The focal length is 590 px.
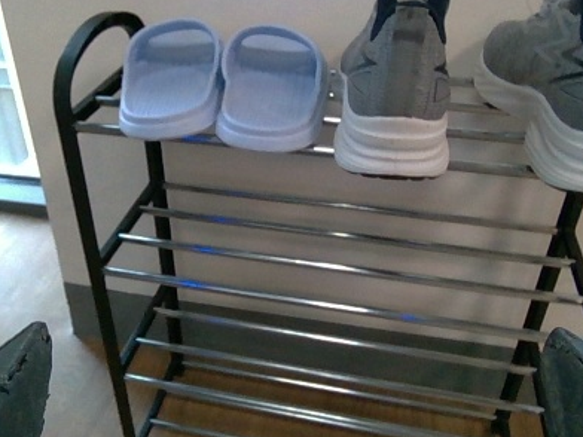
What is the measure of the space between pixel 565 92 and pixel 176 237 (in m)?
0.557

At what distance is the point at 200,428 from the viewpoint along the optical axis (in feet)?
2.836

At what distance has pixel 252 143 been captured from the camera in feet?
1.590

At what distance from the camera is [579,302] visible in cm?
57.6

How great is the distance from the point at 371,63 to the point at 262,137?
0.342 ft

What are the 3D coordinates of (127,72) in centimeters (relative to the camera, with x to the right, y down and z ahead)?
(-14.4, -12.9, 50.9)

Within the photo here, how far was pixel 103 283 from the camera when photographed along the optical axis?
61.9 centimetres

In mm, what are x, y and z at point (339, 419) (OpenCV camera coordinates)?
(60, 254, 755)

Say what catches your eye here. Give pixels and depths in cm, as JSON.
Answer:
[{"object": "grey sneaker", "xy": [394, 92], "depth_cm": 43.1}]

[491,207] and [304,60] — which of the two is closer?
[304,60]

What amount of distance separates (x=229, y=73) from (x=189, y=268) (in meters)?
0.405

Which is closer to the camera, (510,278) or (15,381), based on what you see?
(15,381)

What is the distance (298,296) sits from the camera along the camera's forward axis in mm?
828

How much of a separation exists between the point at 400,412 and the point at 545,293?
14.55 inches

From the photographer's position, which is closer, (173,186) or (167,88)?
(167,88)

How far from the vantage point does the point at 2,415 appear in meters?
0.078

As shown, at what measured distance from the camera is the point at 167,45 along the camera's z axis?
1.708 feet

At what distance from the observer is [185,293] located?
869mm
